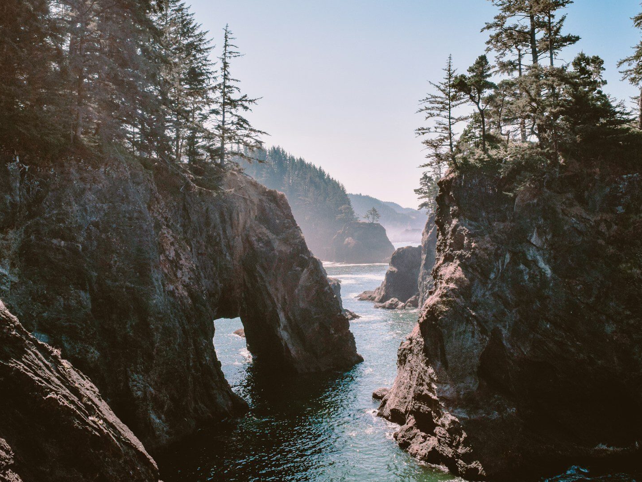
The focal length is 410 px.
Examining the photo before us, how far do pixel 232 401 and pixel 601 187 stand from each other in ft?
88.4

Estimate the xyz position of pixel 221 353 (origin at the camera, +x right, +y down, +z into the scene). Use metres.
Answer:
(-10.58, 12.03, 43.79)

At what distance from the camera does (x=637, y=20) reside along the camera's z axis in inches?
1026

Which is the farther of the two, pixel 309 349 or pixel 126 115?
pixel 309 349

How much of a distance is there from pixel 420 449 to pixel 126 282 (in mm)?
18793

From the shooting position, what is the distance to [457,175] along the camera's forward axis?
28.0 meters

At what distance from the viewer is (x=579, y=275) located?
73.9 ft

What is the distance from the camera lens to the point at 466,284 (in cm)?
2487

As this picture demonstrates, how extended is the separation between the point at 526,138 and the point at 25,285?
32.1m

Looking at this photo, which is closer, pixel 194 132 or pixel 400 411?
pixel 400 411

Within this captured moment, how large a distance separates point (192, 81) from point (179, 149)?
721cm

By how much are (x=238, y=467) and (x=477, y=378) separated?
14.0 metres

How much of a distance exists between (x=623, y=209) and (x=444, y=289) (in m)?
10.8

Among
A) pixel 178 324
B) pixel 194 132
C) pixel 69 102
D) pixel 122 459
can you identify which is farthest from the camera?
pixel 194 132

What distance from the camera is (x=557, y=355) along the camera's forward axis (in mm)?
22240

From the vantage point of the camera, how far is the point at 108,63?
22.6 meters

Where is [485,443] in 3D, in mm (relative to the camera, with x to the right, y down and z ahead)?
(8736, 10749, 21543)

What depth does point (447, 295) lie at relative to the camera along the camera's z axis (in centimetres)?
2501

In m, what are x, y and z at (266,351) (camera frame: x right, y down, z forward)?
(-5.23, 10.66, 39.35)

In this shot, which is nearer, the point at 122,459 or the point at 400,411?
the point at 122,459

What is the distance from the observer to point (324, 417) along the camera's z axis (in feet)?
91.2

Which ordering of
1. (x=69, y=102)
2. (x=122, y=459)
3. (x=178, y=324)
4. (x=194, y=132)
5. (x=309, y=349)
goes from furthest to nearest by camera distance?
1. (x=309, y=349)
2. (x=194, y=132)
3. (x=178, y=324)
4. (x=69, y=102)
5. (x=122, y=459)

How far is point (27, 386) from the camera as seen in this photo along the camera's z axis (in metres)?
8.84
